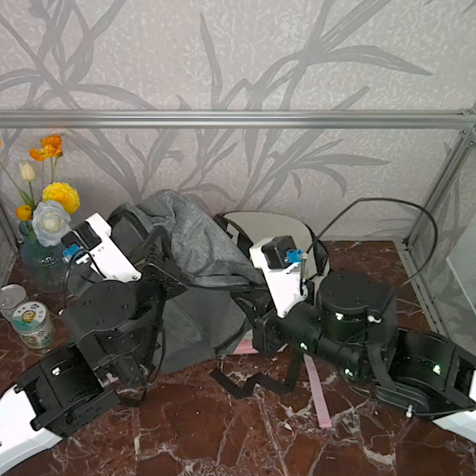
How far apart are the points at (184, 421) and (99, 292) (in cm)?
57.9
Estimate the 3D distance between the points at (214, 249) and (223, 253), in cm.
1.2
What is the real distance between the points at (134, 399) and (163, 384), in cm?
7.1
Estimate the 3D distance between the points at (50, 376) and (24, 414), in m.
0.04
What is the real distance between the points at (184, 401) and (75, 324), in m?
0.59
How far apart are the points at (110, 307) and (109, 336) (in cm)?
2.8
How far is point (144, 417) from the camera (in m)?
0.90
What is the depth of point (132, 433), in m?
0.88
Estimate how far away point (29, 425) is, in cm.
40.9
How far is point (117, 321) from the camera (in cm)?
38.2
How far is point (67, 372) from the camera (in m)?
0.43
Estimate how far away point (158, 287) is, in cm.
50.8
